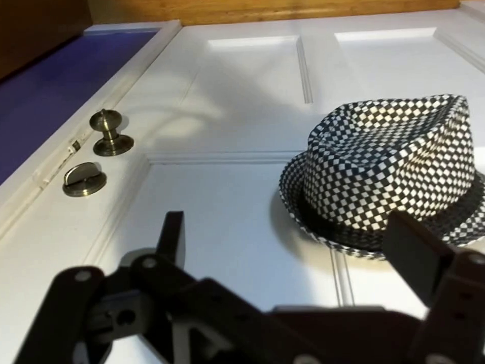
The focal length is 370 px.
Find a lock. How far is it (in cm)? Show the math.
Pixel: (84, 180)
Opposite edges: (63, 190), (102, 171)
Size in pixels = sqrt((102 - 63)^2 + (190 - 171)^2) = 43 px
True size ≈ 6.1 cm
Distance = focal length * true size / size in pixels = 370 * 6.1 / 43 = 52.5 cm
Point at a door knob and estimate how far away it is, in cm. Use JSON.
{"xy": [109, 132], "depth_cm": 61.6}
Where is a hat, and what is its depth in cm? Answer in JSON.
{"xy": [389, 162], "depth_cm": 35.9}
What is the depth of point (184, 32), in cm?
134.1
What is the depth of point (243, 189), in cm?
53.0
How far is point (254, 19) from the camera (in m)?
1.376
